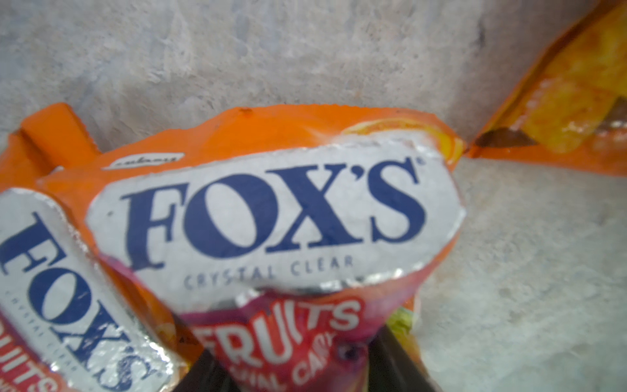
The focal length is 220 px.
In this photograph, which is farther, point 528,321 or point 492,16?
point 528,321

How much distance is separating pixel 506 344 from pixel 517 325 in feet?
0.033

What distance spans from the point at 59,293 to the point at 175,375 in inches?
2.22

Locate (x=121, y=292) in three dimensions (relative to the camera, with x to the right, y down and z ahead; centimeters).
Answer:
(-7.1, 3.7, 8.9)

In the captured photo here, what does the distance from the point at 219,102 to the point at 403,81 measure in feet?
0.246

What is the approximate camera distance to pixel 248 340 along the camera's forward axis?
0.052 m

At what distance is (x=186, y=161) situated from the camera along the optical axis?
0.062 m

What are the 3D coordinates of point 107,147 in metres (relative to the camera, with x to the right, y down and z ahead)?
(-0.086, -0.021, 0.100)

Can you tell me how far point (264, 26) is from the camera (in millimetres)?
86

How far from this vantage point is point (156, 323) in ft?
0.318

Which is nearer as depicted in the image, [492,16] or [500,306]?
[492,16]

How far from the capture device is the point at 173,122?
0.315 ft

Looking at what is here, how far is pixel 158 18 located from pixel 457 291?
17.0 centimetres

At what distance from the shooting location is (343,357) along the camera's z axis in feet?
0.191

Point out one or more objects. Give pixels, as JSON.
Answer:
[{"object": "orange chip bag", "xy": [559, 101]}]

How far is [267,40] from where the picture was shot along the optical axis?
0.285 ft

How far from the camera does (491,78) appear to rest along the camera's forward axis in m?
0.084
